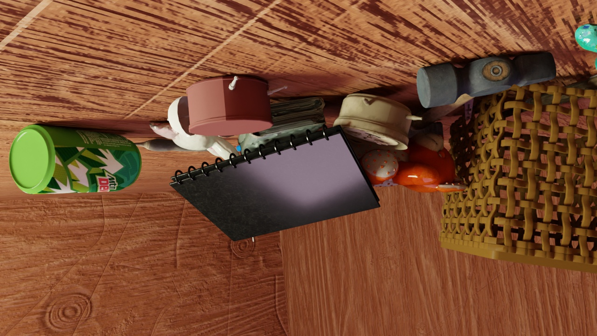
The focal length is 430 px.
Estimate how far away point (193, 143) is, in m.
0.571
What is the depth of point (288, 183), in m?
0.553
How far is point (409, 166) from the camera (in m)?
0.579
